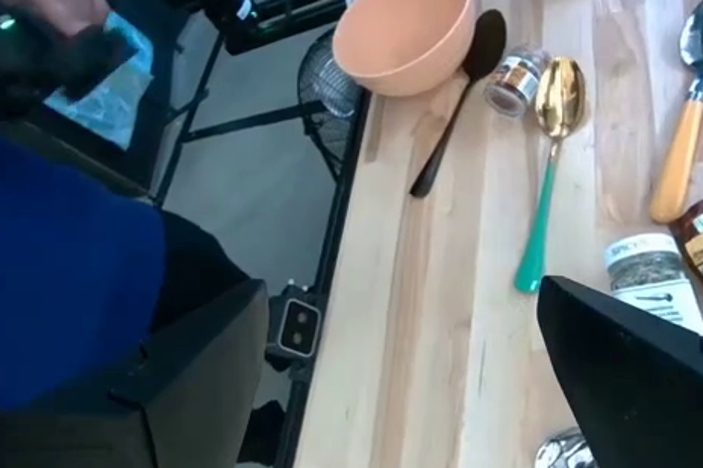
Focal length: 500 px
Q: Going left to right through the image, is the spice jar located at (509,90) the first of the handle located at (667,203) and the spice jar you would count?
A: Yes.
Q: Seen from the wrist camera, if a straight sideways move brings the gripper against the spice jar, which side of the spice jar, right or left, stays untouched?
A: Right.
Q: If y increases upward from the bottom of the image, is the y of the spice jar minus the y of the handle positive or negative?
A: Positive.
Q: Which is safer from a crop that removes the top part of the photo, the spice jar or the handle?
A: The handle.
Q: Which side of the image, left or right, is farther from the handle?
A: Left.
